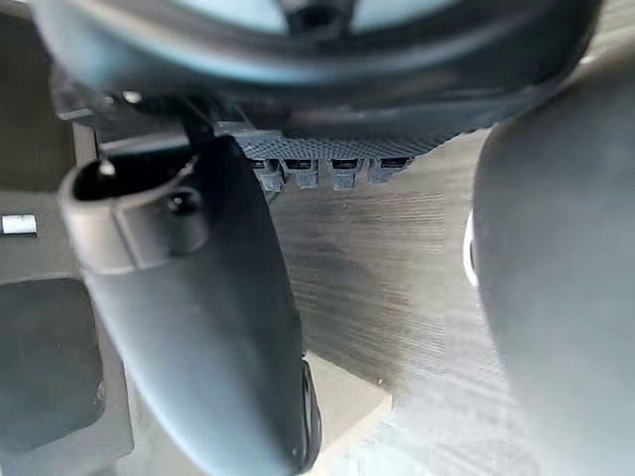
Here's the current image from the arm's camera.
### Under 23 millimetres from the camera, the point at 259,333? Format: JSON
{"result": false}

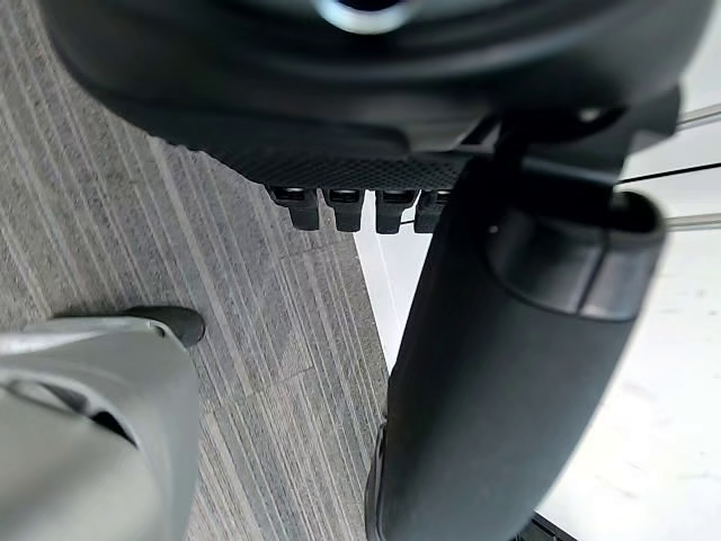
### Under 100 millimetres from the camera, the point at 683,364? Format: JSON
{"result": false}

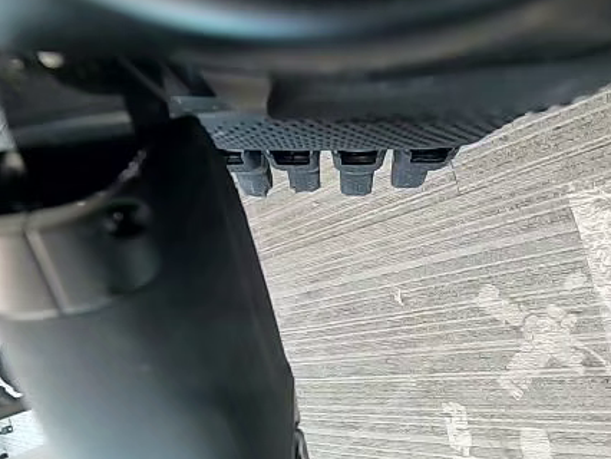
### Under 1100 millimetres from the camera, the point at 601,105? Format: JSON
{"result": true}

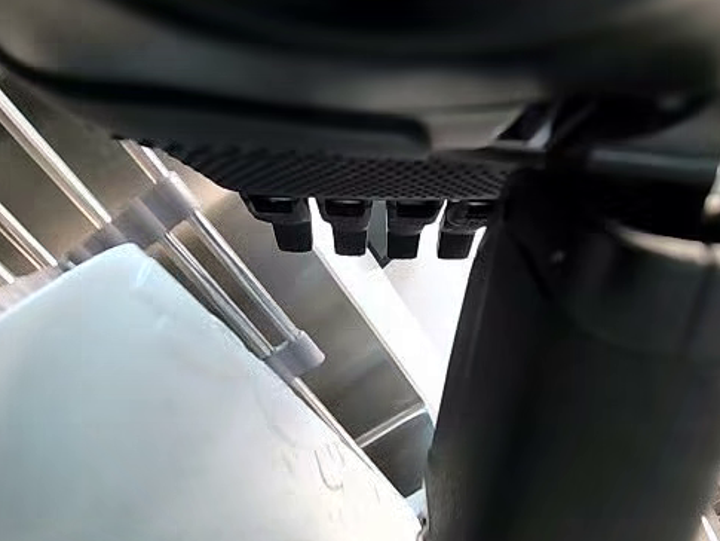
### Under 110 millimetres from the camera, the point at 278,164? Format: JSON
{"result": true}

